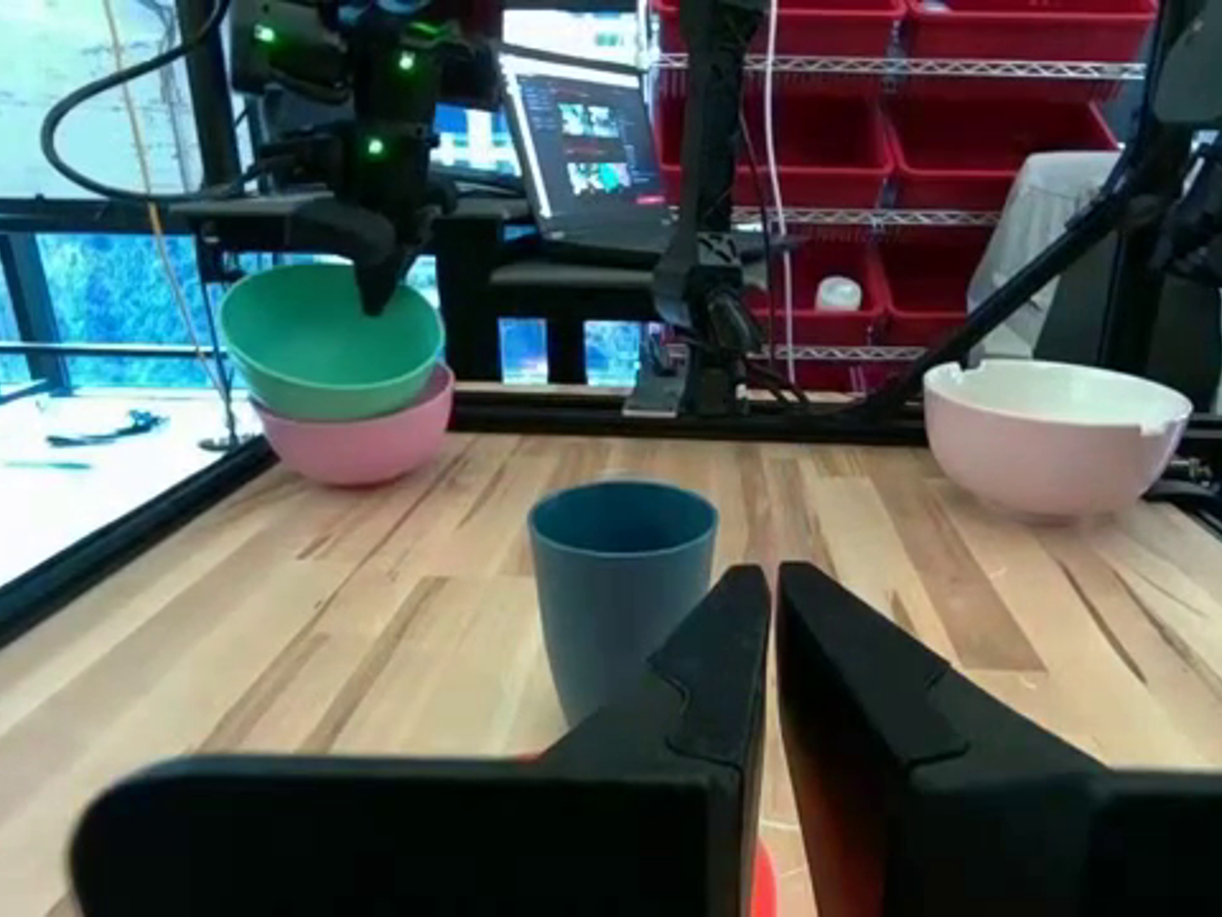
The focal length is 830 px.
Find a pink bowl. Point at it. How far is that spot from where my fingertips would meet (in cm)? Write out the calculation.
Where the fingertips would meet: pixel (763, 612), depth ≈ 11.0 cm
Pink bowl: pixel (350, 454), depth ≈ 58.9 cm
Ahead = object depth - fingertip depth = 58.9 - 11.0 = 47.9 cm
Right of the fingertips ≈ -25.1 cm
Down from the fingertips ≈ -2.9 cm
Distance = sqrt(ahead^2 + right^2 + down^2) = sqrt(47.9^2 + (-25.1)^2 + (-2.9)^2) = 54.2 cm
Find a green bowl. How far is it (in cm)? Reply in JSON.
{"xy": [337, 365], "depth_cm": 65.4}
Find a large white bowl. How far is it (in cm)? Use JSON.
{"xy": [1055, 434], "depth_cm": 53.6}
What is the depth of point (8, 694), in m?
0.383
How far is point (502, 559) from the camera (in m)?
0.529
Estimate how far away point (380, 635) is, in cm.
44.1
